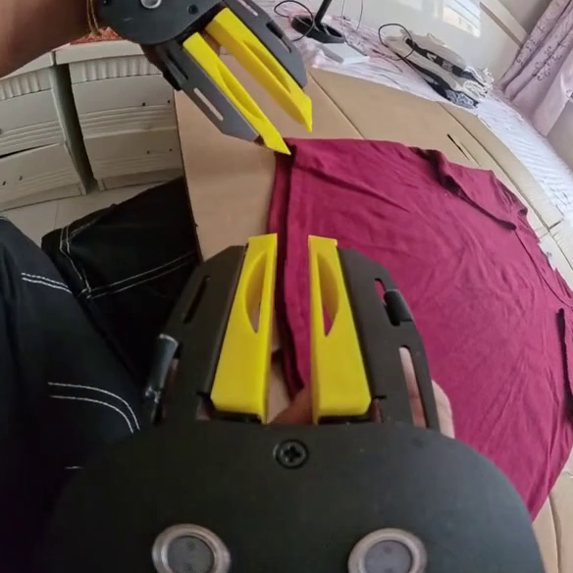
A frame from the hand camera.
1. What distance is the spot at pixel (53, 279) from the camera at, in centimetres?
Roughly 21.1 cm from the viewpoint.
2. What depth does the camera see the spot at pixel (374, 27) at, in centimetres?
Estimated at 89.3 cm.
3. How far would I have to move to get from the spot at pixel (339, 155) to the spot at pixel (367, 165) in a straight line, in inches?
Approximately 1.8 in.
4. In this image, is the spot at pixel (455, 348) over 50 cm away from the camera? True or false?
False.
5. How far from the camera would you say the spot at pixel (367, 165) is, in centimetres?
It's about 34.8 cm away.
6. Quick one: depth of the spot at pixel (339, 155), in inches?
The spot at pixel (339, 155) sits about 13.2 in away.
